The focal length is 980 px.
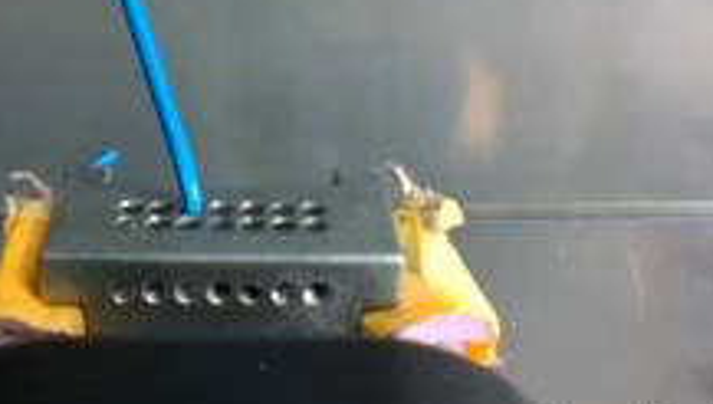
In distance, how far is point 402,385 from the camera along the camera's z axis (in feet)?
0.280

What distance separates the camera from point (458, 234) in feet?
0.814

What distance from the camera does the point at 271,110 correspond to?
0.246 m

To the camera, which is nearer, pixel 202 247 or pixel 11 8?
pixel 202 247

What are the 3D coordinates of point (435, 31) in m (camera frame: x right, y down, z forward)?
(0.018, -0.040, 0.236)

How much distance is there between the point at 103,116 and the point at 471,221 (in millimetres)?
98

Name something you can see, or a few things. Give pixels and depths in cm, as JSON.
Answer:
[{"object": "connector", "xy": [218, 247], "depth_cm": 11.5}, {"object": "plain strip", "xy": [593, 100], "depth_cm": 23.7}]

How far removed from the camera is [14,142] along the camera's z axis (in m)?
0.256

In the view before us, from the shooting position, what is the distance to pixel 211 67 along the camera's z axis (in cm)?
24.5

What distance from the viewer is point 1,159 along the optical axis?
0.846 ft

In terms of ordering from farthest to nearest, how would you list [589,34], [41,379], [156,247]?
[589,34]
[156,247]
[41,379]

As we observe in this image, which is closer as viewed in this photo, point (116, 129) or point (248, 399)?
point (248, 399)

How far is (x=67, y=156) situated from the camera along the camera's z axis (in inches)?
10.05

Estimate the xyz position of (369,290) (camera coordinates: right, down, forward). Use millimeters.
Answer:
(1, 10, 118)

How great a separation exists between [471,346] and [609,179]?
0.420ft

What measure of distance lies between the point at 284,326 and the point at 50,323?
28 millimetres

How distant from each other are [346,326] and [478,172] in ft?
0.425

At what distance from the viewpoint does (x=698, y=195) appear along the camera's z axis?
0.785ft
